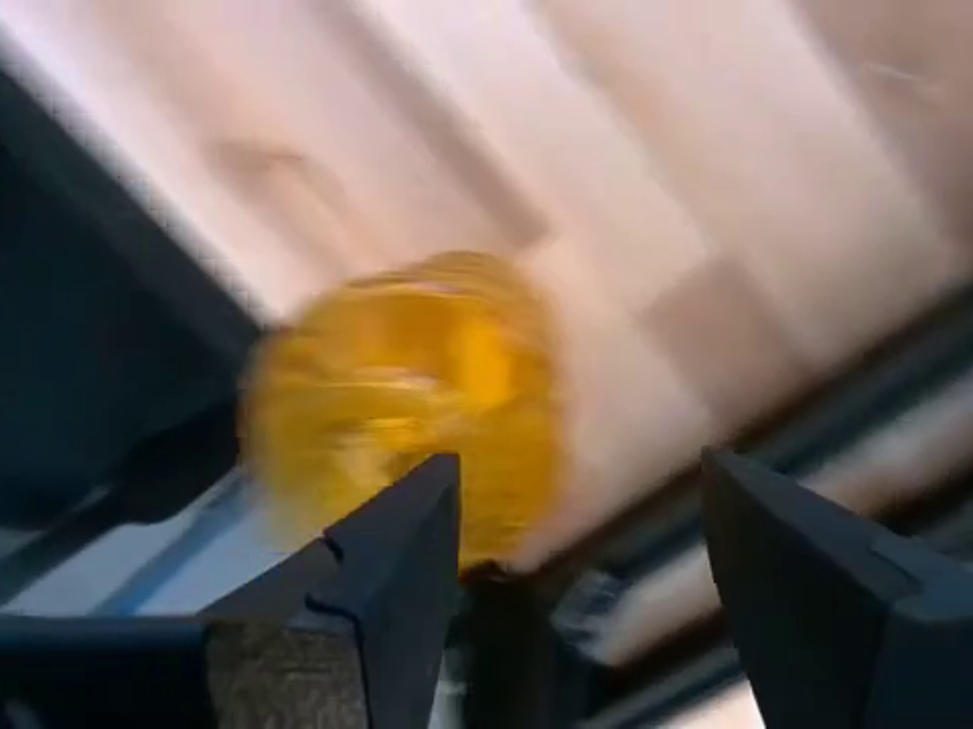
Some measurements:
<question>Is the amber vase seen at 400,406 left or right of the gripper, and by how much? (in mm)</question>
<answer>Just about 35 mm to the left.</answer>
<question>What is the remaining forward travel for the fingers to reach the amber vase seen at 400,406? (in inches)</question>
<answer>The amber vase seen at 400,406 is 1 in ahead.</answer>
